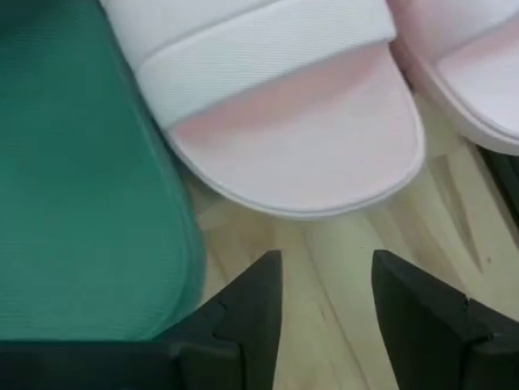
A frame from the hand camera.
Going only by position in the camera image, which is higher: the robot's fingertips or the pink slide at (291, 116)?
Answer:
The pink slide at (291, 116)
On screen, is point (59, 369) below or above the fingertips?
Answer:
Below
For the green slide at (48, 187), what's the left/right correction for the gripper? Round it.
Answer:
0.10 metres to the left
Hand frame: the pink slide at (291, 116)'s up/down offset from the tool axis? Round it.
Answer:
0.04 metres up
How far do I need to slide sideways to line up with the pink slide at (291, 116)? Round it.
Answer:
0.01 metres to the left
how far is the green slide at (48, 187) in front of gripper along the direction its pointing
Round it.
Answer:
0.03 metres
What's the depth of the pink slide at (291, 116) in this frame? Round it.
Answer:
0.14 metres
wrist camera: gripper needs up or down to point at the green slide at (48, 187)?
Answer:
Up
